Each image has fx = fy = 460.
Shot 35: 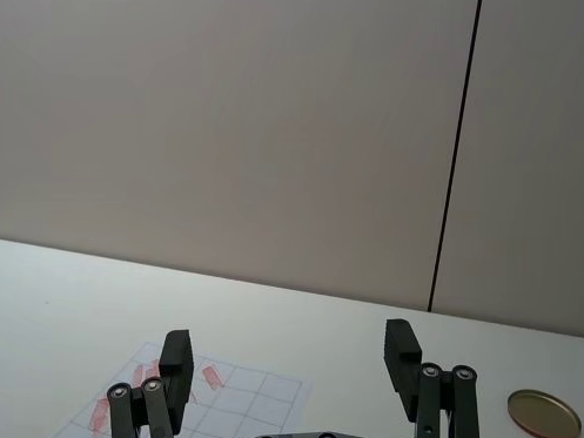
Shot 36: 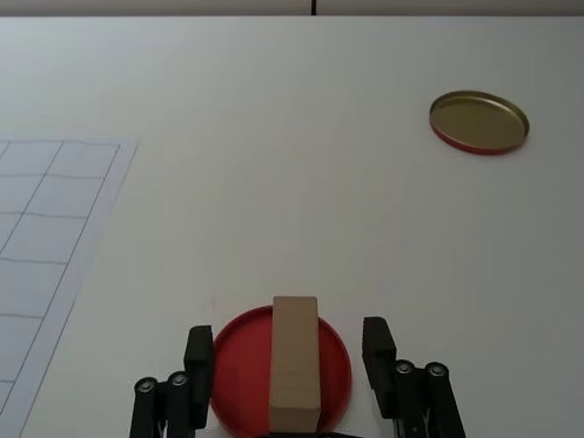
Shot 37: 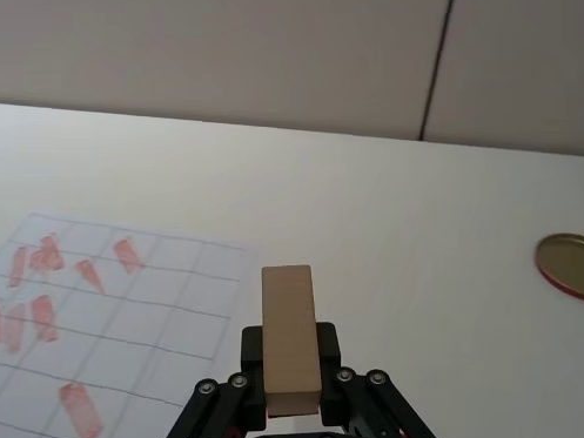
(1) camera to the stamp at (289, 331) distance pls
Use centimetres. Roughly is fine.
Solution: 15 centimetres
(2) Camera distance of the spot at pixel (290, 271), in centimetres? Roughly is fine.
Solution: 16 centimetres
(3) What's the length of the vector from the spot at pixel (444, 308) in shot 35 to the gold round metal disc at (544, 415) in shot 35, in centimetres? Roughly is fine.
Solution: 17 centimetres
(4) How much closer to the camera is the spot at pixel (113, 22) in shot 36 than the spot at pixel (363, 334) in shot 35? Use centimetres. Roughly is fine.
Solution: 18 centimetres
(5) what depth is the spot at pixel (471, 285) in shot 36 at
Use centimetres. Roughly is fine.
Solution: 24 centimetres
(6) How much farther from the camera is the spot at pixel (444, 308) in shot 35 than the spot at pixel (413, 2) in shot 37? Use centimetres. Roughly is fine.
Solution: 23 centimetres
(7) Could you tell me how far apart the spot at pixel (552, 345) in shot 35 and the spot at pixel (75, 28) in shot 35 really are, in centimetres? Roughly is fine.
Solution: 71 centimetres
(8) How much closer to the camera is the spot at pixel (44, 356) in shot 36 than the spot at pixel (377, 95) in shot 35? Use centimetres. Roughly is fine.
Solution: 31 centimetres
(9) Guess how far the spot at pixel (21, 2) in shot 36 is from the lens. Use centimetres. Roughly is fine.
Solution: 41 centimetres
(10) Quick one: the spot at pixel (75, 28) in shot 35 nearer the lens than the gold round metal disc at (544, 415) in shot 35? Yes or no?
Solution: no
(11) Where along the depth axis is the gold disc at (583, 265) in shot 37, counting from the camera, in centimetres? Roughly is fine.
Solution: 33 centimetres
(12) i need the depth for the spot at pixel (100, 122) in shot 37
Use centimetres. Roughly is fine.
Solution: 47 centimetres
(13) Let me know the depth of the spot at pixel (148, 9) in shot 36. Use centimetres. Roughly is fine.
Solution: 41 centimetres
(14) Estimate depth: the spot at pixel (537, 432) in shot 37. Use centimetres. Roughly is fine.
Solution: 25 centimetres
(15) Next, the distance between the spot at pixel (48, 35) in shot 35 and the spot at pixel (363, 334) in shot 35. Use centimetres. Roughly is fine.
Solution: 57 centimetres
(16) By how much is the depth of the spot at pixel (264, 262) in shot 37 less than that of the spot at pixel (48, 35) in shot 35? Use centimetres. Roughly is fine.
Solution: 27 centimetres
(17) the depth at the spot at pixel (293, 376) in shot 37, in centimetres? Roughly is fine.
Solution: 15 centimetres
